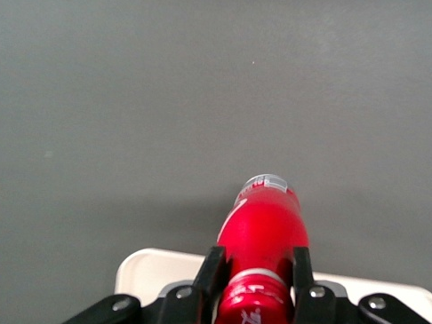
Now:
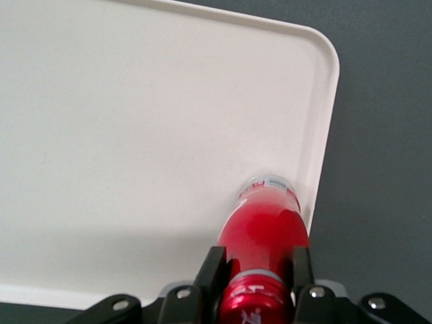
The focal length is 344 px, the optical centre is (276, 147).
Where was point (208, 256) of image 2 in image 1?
on the gripper
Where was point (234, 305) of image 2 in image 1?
moved
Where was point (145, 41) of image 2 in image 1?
hidden
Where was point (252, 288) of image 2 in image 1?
moved
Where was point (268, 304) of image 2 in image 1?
moved
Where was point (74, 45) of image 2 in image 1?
hidden
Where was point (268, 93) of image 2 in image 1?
out of view
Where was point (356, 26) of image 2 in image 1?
out of view
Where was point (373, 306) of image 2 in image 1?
on the gripper
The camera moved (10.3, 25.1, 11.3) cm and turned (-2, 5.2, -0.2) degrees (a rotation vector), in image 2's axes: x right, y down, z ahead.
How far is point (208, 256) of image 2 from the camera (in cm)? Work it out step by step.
In image 1: it moves with the camera, so can't triangulate
Depth by eye ≈ 14.1 cm
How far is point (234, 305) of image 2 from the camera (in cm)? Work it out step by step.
In image 1: it moved, so can't triangulate
Depth by eye ≈ 10.9 cm
